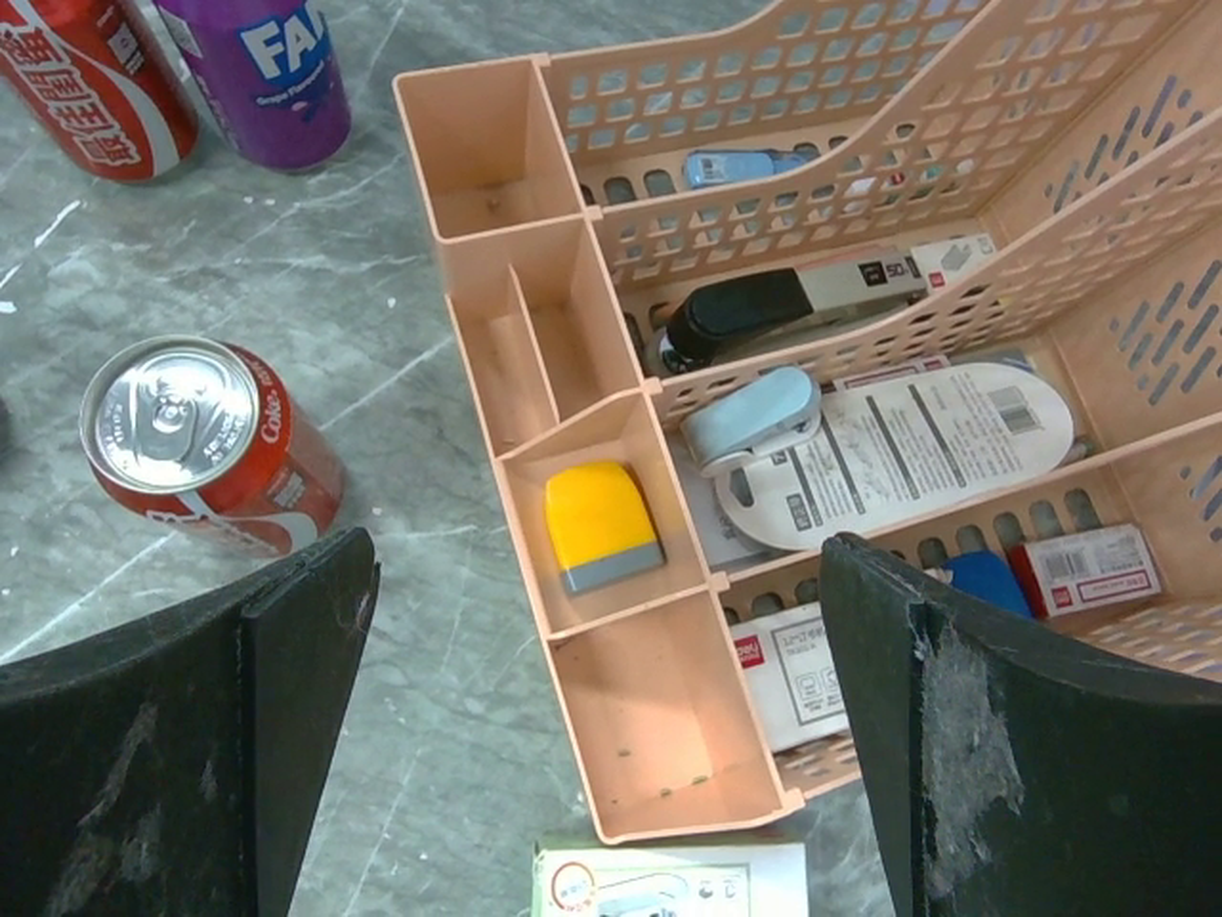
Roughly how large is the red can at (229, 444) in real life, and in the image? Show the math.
True size: about 10.7 cm
Endpoints: (86, 397), (342, 482)
Size in pixels = sqrt((342 - 86)^2 + (482 - 397)^2) = 270 px
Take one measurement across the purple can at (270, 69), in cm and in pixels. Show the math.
True size: about 6.1 cm
Endpoints: (205, 95), (331, 45)
Size in pixels = sqrt((331 - 205)^2 + (95 - 45)^2) = 136 px
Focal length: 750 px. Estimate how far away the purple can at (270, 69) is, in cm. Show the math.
Depth = focal length * true size / size in pixels = 750 * 6.1 / 136 = 33.6 cm
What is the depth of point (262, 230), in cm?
38.3
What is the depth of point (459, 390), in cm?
37.6
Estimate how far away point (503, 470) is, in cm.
32.5
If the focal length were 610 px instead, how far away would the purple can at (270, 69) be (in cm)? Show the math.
Depth = focal length * true size / size in pixels = 610 * 6.1 / 136 = 27.4 cm
